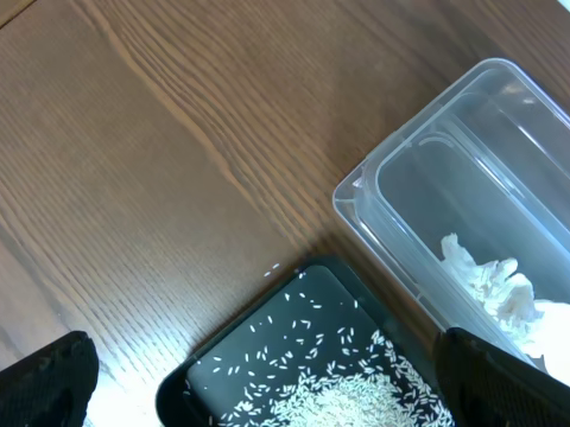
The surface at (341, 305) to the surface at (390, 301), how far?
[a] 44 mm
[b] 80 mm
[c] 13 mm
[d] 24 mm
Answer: a
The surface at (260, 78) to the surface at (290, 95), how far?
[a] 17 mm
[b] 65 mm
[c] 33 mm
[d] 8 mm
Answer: c
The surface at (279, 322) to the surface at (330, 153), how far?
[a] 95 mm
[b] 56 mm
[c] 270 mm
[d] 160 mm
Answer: d
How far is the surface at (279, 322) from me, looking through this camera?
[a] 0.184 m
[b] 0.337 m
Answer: b
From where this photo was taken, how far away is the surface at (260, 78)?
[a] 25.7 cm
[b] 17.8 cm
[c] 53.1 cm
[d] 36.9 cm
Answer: d
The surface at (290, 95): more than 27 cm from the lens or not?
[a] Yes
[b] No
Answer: a
